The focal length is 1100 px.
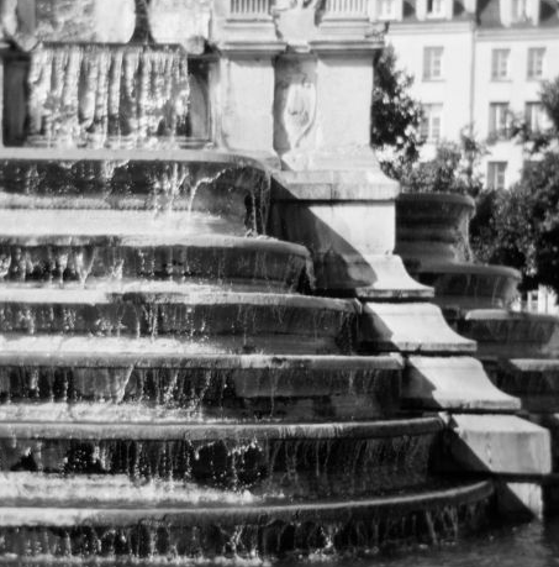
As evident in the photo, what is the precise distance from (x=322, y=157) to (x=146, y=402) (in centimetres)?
595

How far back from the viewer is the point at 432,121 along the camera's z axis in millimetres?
42364

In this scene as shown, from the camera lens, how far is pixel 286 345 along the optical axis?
367 inches

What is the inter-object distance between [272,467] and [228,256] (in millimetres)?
2481

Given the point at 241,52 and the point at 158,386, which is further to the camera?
the point at 241,52

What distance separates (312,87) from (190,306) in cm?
565

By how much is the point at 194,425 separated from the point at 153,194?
3762 mm

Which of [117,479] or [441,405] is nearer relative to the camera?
[117,479]

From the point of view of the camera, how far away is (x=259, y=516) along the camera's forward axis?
23.3ft

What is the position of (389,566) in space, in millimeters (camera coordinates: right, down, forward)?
(711, 1829, 7093)

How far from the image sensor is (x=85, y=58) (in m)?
13.6

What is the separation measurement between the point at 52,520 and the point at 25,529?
18cm

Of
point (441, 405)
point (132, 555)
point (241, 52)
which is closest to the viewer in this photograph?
point (132, 555)

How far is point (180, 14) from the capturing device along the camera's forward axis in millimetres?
15820

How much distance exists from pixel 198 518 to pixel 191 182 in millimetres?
4607

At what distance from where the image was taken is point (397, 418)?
9610 millimetres

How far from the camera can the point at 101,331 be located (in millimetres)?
8643

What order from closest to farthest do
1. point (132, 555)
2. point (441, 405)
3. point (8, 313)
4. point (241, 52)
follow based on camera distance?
point (132, 555)
point (8, 313)
point (441, 405)
point (241, 52)

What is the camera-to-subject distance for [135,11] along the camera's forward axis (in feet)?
51.5

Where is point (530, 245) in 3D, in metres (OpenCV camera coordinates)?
(6.37, -0.96, 28.54)

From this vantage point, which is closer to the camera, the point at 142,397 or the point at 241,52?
the point at 142,397

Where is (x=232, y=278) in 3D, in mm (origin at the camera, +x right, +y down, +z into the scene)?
(-417, -43, 9771)

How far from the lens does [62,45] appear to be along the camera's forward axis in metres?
13.5
